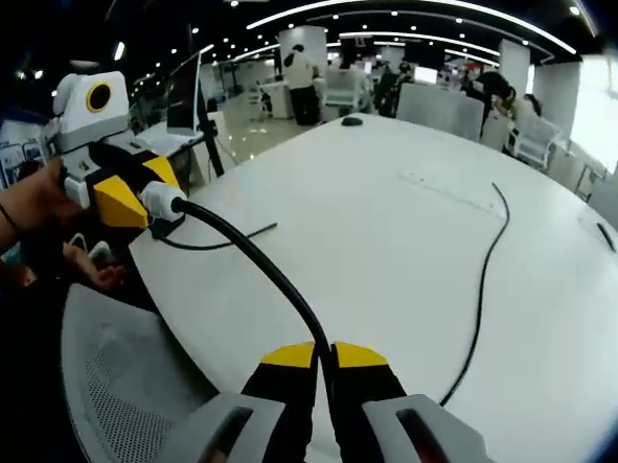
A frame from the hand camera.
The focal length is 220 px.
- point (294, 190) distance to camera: 51.6 centimeters.
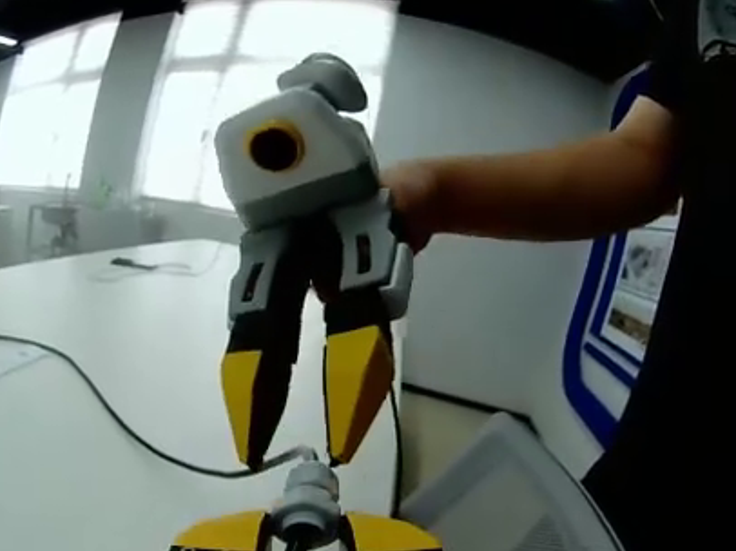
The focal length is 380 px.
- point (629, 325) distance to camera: 164.4 centimeters.
